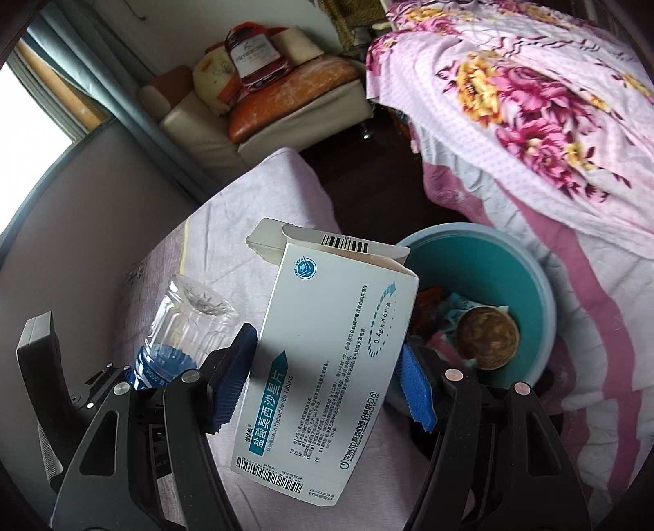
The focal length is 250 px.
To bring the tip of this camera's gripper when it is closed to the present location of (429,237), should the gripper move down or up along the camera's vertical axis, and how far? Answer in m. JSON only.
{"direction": "up", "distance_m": 0.070}

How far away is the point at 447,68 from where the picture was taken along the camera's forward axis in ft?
0.919

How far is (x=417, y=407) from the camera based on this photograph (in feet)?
0.240

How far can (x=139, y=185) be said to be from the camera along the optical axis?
2.692ft

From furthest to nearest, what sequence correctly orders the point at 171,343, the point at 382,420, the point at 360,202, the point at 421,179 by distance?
the point at 360,202 > the point at 421,179 > the point at 382,420 > the point at 171,343

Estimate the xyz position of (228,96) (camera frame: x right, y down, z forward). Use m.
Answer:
(-0.507, -0.898, 1.061)

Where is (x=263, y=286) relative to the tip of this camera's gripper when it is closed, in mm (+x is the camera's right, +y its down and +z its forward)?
(-73, -9, 166)

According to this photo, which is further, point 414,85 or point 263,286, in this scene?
point 414,85

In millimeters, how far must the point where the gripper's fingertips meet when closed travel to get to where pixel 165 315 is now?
111

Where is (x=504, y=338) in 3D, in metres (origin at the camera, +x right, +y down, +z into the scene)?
(0.266, 0.109, 0.288)

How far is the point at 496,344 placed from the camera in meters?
0.298

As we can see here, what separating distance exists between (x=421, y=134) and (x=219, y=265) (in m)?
0.486

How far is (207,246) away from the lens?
0.393m

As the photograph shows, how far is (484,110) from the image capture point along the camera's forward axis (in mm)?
238

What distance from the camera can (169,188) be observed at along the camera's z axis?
102.6 centimetres

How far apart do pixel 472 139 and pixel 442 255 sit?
193 millimetres

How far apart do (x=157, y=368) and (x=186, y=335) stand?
3.9 cm

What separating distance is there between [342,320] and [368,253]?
0.108ft

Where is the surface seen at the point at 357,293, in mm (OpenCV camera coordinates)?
(15, 13, 106)

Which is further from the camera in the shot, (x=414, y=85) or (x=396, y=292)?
(x=414, y=85)

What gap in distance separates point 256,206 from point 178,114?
0.835 metres

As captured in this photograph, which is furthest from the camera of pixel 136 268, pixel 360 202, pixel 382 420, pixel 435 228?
pixel 360 202

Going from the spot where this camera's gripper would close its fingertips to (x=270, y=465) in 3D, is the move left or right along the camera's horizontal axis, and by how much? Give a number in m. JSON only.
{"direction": "left", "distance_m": 0.026}

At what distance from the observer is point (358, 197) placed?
1023mm

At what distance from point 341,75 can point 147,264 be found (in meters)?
0.995

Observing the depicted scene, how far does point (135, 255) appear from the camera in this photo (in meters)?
0.710

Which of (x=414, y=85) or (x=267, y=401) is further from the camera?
(x=414, y=85)
